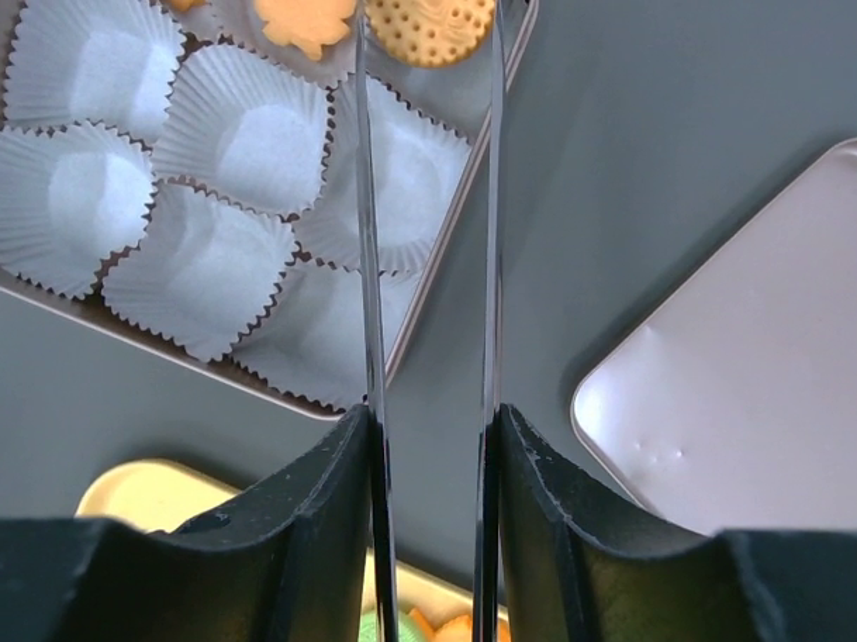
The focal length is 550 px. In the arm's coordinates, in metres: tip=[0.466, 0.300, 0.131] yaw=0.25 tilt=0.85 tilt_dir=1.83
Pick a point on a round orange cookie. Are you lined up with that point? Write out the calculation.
Round orange cookie: at (429, 34)
Where the gripper would land, going straight down: (441, 380)
Offset right in the picture ≈ -0.006 m
Offset up in the picture ≈ 0.147 m
Picture right, in the arm's axes = (cos(yaw), sin(yaw)) = (cos(0.25), sin(0.25)) = (0.969, 0.247)
Picture up, in the arm's axes = (-sin(yaw), cos(yaw)) = (-0.247, 0.969)
Move = offset right * picture right + offset up * picture up = -0.006 * (0.969, 0.247) + 0.147 * (-0.247, 0.969) = (-0.042, 0.141) m
Target = tip + move = (0.466, 0.300) + (-0.042, 0.141) = (0.424, 0.441) m
Distance to move = sqrt((-0.042)^2 + 0.141^2) = 0.147 m
Lined up (within 0.02 m)? 0.147 >= 0.02, so no
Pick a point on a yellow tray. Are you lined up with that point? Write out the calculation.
Yellow tray: at (148, 493)
Where the gripper would land, going straight down: (441, 380)
Offset right in the picture ≈ -0.139 m
Offset up in the picture ≈ -0.055 m
Picture right, in the arm's axes = (cos(yaw), sin(yaw)) = (cos(0.25), sin(0.25)) = (0.969, 0.247)
Picture up, in the arm's axes = (-sin(yaw), cos(yaw)) = (-0.247, 0.969)
Move = offset right * picture right + offset up * picture up = -0.139 * (0.969, 0.247) + (-0.055) * (-0.247, 0.969) = (-0.121, -0.088) m
Target = tip + move = (0.466, 0.300) + (-0.121, -0.088) = (0.345, 0.212) m
Distance to move = sqrt((-0.121)^2 + (-0.088)^2) = 0.150 m
Lined up (within 0.02 m)? 0.150 >= 0.02, so no
